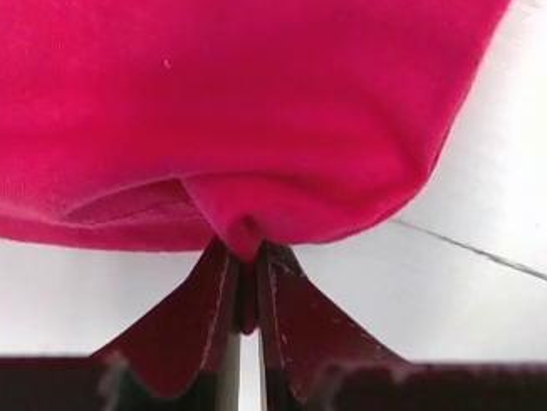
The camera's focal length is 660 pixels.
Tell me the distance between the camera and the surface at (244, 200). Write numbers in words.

Five inches.

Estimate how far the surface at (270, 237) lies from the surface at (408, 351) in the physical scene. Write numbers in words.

Two inches.

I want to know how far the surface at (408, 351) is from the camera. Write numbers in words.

Seven inches.

